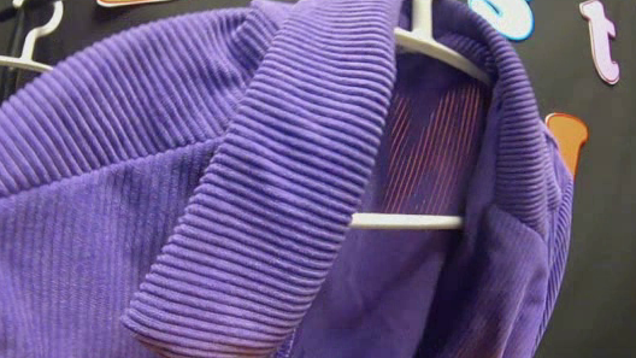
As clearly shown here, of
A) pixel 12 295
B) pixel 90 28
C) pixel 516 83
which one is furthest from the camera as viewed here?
pixel 90 28

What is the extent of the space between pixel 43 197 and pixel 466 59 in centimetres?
19.7

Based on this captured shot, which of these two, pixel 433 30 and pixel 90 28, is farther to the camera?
pixel 90 28

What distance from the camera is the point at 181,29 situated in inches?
4.37

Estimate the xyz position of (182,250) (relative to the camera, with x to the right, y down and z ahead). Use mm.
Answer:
(-35, 21, 95)

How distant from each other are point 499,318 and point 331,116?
14.8cm

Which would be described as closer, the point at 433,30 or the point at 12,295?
the point at 12,295

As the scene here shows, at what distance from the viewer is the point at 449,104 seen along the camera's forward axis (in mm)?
191

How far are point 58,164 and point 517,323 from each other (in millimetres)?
227

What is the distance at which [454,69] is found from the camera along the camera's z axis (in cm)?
18.6

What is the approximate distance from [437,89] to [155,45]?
140 millimetres

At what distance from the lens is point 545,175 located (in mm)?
173

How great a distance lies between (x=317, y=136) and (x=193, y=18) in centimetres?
6.3

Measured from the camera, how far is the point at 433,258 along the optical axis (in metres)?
0.21

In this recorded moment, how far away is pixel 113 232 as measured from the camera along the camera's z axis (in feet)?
0.34

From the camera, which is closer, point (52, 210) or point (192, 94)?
point (52, 210)

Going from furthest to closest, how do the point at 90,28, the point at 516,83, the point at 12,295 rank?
1. the point at 90,28
2. the point at 516,83
3. the point at 12,295

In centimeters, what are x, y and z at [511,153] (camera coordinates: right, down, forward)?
(9.7, -1.4, 17.4)

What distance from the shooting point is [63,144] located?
0.308 ft

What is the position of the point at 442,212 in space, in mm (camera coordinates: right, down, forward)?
(68, 19, 198)

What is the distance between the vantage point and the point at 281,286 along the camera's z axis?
0.340ft

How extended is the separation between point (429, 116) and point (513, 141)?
0.153ft

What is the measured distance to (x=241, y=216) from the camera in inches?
3.87
